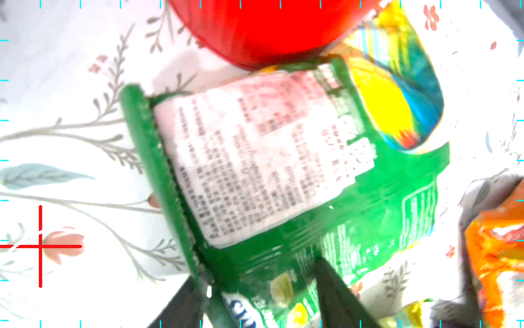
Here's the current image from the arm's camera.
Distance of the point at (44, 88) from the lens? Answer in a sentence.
Seen from the camera, the point at (44, 88) lies at a depth of 7.4 cm.
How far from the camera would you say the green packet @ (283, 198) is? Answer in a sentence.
In camera coordinates, the green packet @ (283, 198) has a depth of 7.3 cm.
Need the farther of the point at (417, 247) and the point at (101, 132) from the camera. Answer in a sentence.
Between the point at (417, 247) and the point at (101, 132), the one lying at greater depth is the point at (417, 247).
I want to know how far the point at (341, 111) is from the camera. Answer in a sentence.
The estimated depth of the point at (341, 111) from the camera is 7.2 cm.
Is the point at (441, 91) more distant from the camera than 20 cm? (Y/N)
N
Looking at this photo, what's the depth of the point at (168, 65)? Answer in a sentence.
The z-distance from the camera to the point at (168, 65) is 8.7 cm.
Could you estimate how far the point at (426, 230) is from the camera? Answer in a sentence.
Measured from the camera, the point at (426, 230) is 10.3 cm away.
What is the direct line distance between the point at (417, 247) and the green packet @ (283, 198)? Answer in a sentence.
The real-world distance between the point at (417, 247) and the green packet @ (283, 198) is approximately 15.0 cm.
